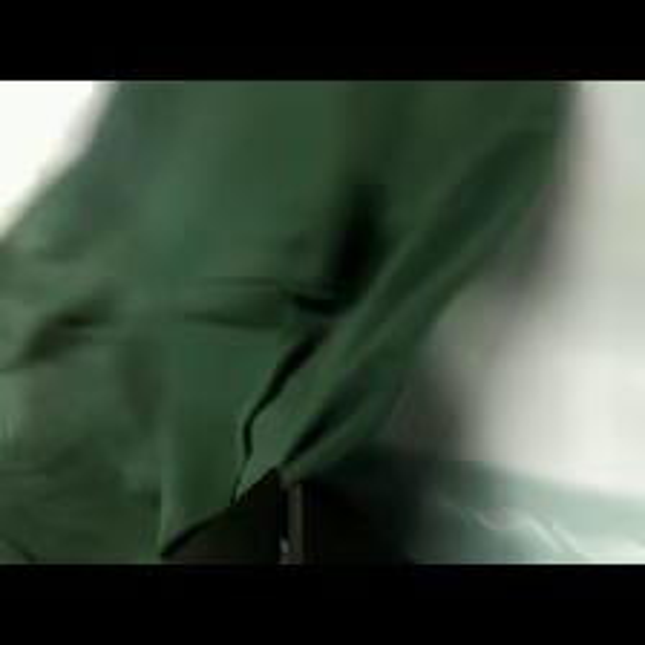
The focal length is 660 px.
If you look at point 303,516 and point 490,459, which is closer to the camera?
point 303,516

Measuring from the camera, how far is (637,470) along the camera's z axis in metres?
0.193

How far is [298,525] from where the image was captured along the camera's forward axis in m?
0.166

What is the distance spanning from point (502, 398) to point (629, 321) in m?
0.051

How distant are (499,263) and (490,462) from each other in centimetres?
6.9

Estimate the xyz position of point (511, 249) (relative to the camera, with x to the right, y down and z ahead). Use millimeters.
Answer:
(72, -34, 207)

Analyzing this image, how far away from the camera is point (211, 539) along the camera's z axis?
0.142 meters

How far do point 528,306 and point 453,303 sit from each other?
2.7 cm

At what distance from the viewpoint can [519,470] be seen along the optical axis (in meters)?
0.222

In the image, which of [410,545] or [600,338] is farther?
[410,545]

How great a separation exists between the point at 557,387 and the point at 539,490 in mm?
37

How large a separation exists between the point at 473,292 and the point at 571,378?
0.137ft

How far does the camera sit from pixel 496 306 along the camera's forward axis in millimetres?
215

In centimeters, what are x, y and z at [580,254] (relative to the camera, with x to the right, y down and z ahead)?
(8.5, -3.0, 18.8)

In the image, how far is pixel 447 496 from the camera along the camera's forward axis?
0.243 metres

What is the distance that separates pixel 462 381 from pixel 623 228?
0.245 feet

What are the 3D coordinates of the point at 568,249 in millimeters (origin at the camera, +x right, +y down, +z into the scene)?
(83, -32, 191)

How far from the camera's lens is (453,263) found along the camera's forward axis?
0.219m

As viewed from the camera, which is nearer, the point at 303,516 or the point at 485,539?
the point at 303,516

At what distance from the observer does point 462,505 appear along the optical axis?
240 mm

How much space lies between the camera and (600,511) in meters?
0.205
